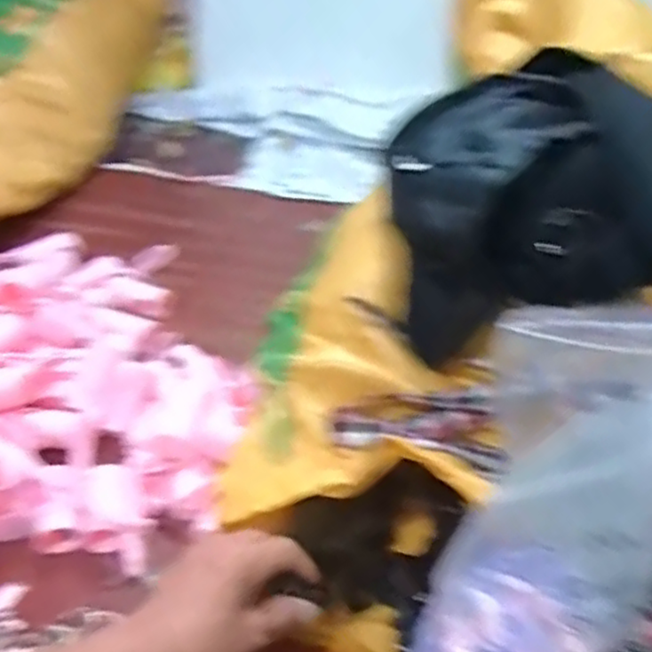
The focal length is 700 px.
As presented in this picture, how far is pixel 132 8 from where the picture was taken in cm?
106.6

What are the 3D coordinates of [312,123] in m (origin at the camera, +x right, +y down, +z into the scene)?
(-0.021, -0.307, 1.093)

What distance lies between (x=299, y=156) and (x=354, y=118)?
10.5 centimetres

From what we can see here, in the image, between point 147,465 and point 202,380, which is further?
point 202,380

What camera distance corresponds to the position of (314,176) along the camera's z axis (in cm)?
103.8

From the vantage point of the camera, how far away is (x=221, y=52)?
1351 mm

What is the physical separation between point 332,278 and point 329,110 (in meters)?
0.543

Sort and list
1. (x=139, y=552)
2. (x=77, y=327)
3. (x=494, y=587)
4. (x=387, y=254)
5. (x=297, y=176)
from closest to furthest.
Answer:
(x=494, y=587) < (x=139, y=552) < (x=387, y=254) < (x=77, y=327) < (x=297, y=176)

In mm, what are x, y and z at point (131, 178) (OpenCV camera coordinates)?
(-269, -202, 982)

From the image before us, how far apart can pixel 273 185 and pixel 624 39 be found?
1.557ft

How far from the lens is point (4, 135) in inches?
32.57

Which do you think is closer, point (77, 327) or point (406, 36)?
point (77, 327)

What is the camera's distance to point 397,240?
60.3 cm

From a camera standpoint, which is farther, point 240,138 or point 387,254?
point 240,138

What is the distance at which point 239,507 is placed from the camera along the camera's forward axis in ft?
1.424

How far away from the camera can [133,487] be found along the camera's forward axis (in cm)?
54.0

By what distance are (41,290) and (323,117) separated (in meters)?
0.568

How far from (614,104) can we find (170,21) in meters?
0.793

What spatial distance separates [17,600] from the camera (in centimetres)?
47.7

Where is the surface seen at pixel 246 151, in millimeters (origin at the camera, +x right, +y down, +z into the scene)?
(-119, -259, 1068)

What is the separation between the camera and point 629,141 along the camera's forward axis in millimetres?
560

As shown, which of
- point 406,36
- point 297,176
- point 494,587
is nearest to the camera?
point 494,587

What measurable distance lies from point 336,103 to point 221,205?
283 mm
